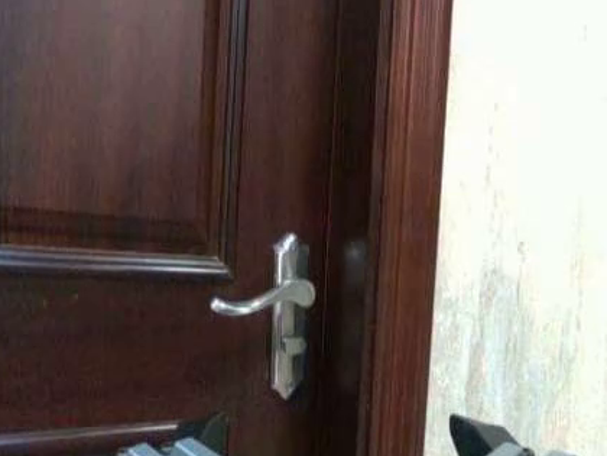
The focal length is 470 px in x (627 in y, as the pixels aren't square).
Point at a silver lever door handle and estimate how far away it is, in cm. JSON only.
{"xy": [298, 293], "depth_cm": 52.5}
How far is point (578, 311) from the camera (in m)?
0.64
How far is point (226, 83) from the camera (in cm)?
52.5
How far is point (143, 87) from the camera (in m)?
0.49
